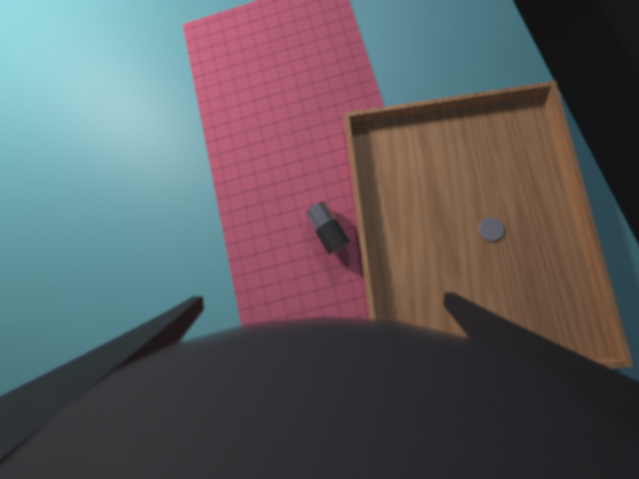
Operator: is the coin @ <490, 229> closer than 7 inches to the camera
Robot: no
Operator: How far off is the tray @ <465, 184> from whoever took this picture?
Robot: 12.3 inches
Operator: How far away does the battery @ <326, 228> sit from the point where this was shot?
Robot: 11.7 inches
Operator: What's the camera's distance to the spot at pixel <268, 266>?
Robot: 12.8 inches
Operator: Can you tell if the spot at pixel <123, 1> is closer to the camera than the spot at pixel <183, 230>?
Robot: no
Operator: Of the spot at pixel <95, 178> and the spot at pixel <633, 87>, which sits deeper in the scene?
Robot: the spot at pixel <633, 87>
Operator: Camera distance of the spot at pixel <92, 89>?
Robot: 15.4 inches
